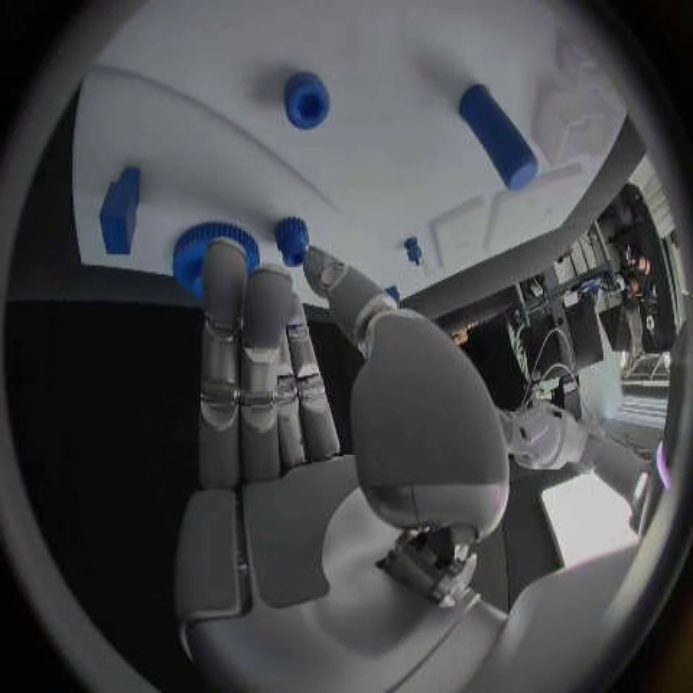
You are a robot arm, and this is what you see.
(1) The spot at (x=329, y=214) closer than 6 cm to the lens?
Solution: nope
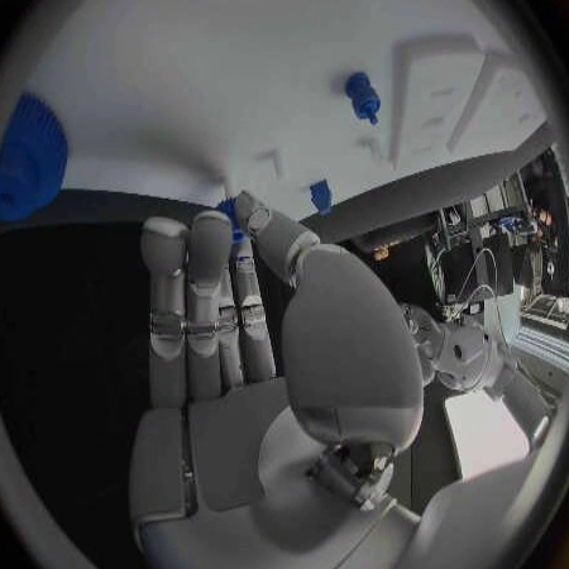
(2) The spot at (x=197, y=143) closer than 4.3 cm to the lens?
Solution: nope
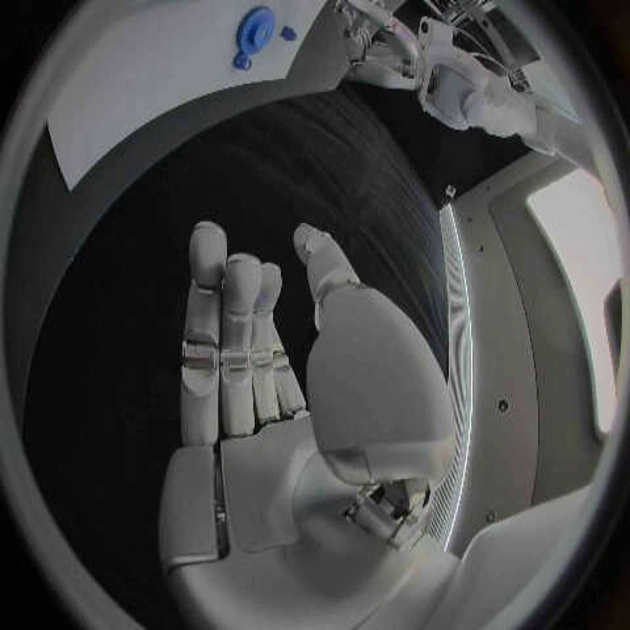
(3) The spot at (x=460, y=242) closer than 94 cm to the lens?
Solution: nope
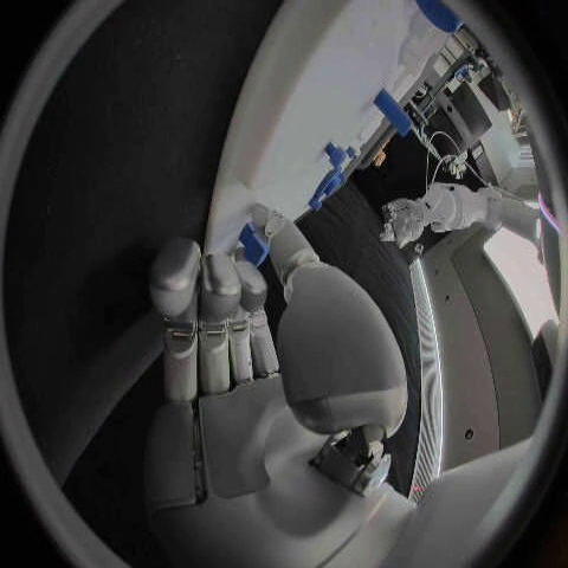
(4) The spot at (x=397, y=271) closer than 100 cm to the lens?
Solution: nope
